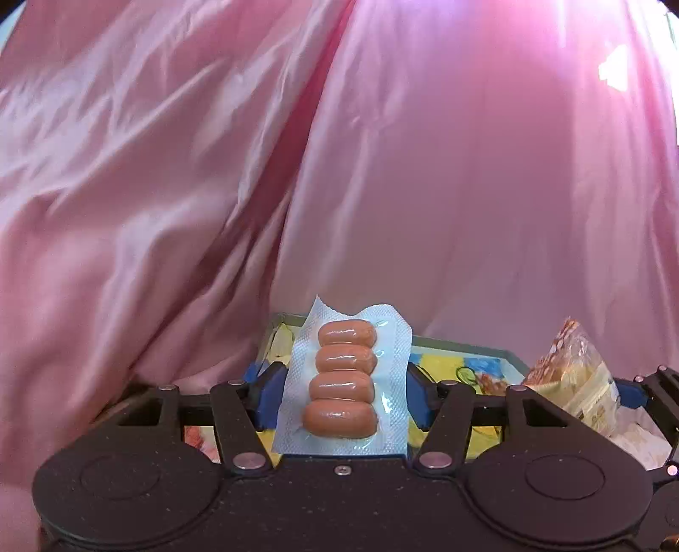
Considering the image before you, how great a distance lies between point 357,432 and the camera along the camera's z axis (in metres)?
0.119

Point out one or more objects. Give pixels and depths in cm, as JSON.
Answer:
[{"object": "grey tray", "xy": [467, 346], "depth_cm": 42.5}]

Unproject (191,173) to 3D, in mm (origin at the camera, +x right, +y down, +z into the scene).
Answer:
(-165, -129, 300)

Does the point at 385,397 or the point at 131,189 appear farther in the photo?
the point at 131,189

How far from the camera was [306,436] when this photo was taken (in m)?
0.124

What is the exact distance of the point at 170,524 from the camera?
38 millimetres

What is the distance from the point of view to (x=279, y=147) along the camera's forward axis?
30.8 centimetres

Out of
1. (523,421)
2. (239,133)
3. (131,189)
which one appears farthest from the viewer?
(239,133)

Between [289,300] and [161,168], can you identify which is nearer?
[161,168]

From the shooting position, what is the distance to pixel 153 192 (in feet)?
0.877

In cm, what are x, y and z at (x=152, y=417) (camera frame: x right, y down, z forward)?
(-5.6, 3.7, 7.6)

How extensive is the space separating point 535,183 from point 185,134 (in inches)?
18.94

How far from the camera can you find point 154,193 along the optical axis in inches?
10.54

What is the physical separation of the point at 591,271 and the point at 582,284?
0.030 meters

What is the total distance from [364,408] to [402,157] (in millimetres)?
279

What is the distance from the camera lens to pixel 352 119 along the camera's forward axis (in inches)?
11.52

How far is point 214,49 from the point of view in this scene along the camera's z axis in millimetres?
285

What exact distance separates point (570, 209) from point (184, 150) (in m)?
0.581
